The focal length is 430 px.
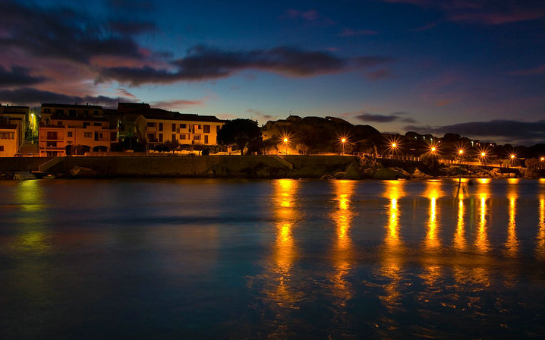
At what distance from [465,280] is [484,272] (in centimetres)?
135

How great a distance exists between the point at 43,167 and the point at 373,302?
79417mm

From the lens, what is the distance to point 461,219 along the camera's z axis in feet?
86.9

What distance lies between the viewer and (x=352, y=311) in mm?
9026

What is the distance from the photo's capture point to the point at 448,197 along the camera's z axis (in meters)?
45.2

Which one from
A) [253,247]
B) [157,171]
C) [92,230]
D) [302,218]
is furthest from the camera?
[157,171]

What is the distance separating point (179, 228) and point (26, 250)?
7755mm

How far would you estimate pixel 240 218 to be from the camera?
27.0m

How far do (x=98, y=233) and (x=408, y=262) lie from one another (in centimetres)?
1458

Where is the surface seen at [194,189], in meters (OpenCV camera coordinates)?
(-9.74, 2.44, 54.59)

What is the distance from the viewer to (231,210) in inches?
1252

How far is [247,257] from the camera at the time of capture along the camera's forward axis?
15.1m

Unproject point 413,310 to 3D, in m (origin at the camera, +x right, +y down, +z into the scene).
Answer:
(2.93, 2.94, 9.02)

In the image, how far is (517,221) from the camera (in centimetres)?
2577

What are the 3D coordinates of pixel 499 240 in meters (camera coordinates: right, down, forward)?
(9.86, 3.05, 18.74)

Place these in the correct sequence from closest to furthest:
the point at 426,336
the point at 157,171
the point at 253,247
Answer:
the point at 426,336
the point at 253,247
the point at 157,171

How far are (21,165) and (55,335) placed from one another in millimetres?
80587

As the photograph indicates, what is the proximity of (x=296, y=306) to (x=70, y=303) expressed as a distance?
16.5 ft

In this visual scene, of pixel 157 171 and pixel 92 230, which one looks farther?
pixel 157 171

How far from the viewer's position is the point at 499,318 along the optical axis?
27.9 feet

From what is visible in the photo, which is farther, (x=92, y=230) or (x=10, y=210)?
(x=10, y=210)

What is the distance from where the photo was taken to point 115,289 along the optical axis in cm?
1100
